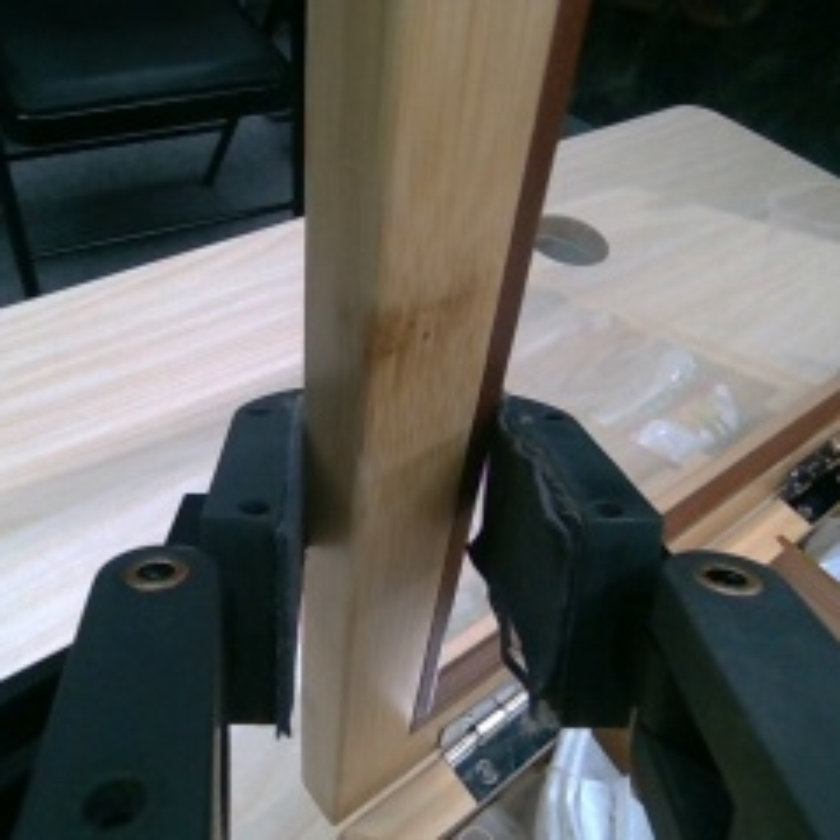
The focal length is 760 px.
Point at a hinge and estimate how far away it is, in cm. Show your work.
Position in the image: (491, 743)
Endpoints: (472, 711), (521, 770)
Apparent span = √((521 − 472)² + (770 − 711)²) = 77 px
Actual span ≈ 1.6 cm
Distance = focal length × actual span ÷ apparent span = 760 × 1.6 ÷ 77 = 15.8 cm
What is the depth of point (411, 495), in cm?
9.5
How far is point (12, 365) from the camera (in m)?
0.325
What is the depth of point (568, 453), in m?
0.088
